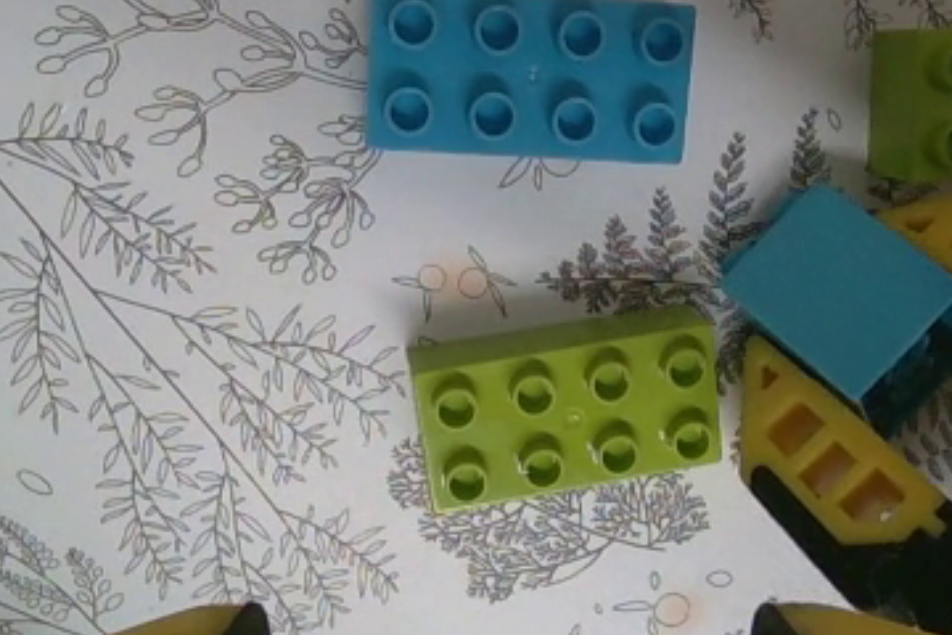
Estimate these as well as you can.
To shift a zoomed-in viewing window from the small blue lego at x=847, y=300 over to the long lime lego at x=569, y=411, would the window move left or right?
left
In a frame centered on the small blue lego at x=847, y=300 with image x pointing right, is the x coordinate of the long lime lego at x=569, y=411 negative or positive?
negative
